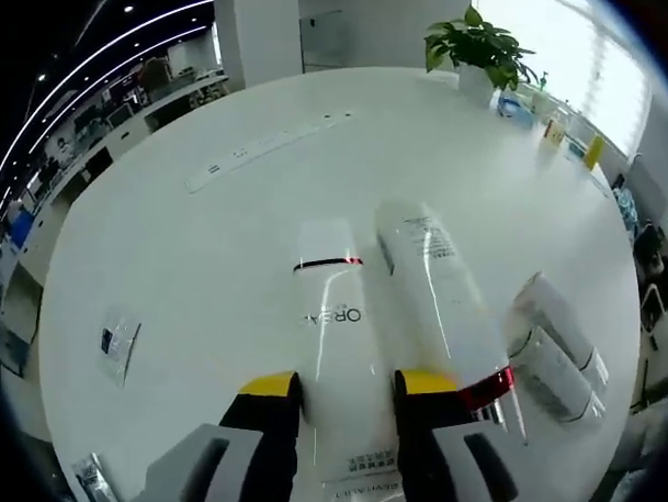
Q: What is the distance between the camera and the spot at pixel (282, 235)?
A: 7.2 inches.
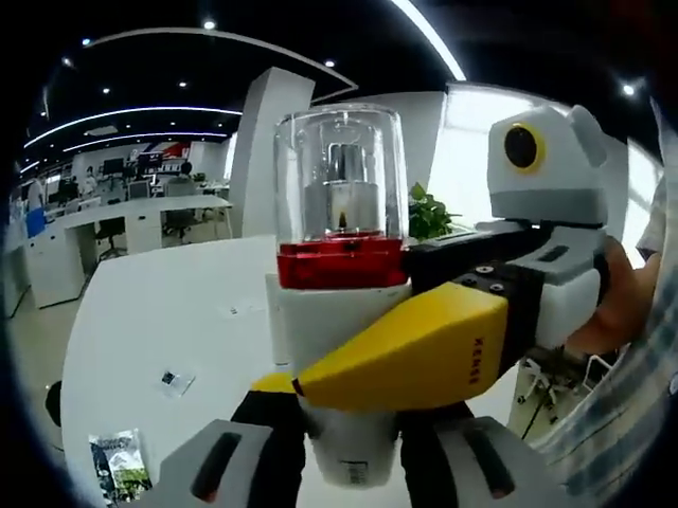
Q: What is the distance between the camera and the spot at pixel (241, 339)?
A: 15.5 inches.
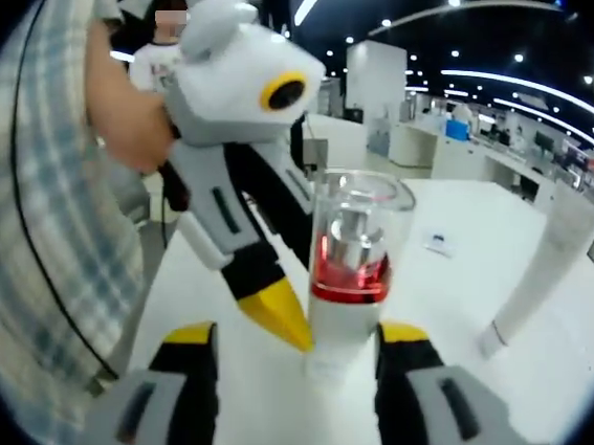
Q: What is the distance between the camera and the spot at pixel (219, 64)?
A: 3.0 inches.
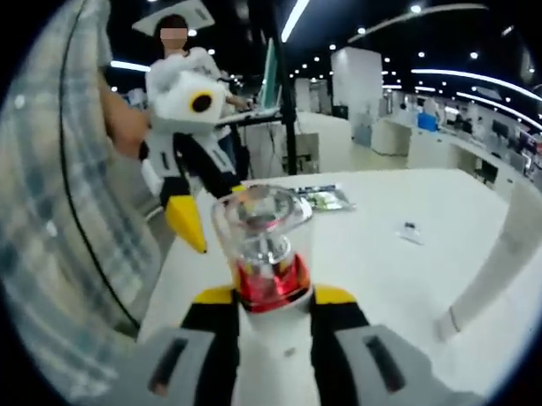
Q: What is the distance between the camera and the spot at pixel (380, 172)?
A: 20.5 inches.
